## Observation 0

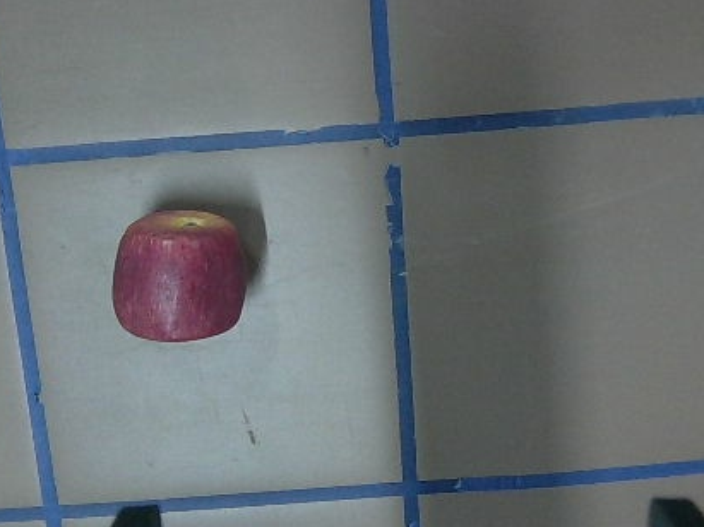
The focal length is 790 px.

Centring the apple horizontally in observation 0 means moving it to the right.
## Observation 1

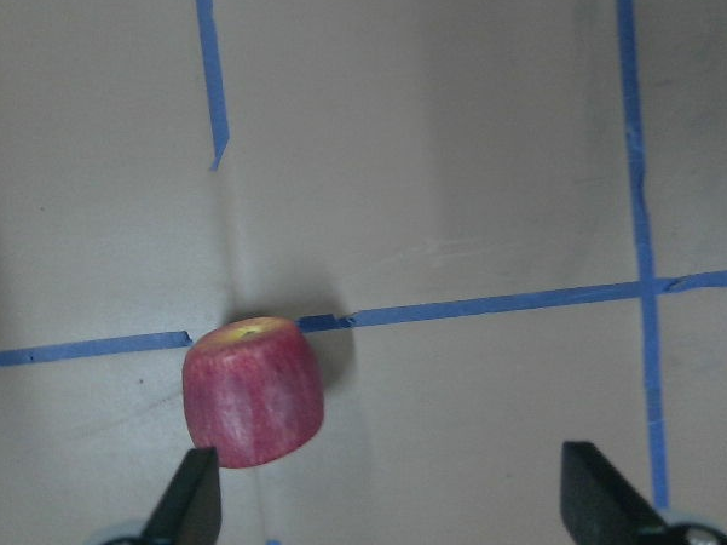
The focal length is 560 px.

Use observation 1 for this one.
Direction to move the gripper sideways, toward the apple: left.
